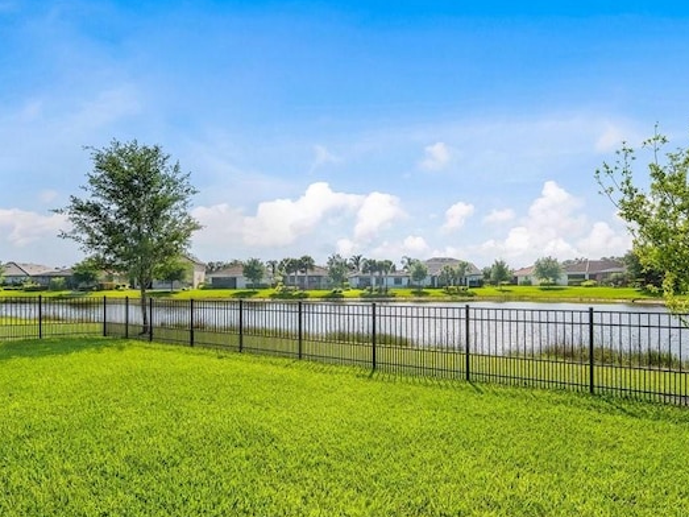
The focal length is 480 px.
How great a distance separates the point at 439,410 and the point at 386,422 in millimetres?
980

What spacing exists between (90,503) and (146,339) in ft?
41.2

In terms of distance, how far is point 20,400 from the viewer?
7.21 metres

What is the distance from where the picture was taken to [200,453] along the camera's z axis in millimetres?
4950

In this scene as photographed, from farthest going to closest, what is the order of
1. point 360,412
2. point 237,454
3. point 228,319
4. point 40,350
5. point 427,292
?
1. point 427,292
2. point 228,319
3. point 40,350
4. point 360,412
5. point 237,454

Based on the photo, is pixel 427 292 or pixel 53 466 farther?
pixel 427 292

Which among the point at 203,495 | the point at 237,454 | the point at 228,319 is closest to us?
the point at 203,495

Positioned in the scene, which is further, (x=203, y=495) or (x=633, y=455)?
(x=633, y=455)

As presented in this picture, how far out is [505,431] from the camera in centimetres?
568

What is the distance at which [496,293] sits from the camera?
58.0 meters

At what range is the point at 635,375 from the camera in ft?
32.7

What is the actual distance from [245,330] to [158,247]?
24.0 feet

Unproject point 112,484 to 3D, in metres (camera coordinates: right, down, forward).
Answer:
(-2.02, 1.97, 4.18)

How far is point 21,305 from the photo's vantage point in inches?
734

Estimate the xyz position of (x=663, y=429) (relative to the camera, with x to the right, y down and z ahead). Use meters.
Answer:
(3.91, 2.10, 5.87)

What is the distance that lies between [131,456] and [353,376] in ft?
16.3

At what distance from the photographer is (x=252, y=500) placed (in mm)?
3864

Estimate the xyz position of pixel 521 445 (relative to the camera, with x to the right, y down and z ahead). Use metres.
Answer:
(1.92, 2.03, 5.20)

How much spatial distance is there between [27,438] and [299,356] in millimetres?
6269

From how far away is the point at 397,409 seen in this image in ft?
22.0

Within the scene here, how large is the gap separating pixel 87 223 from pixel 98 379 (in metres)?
12.0

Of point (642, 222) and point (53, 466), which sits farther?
point (642, 222)

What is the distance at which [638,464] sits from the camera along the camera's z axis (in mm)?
4667
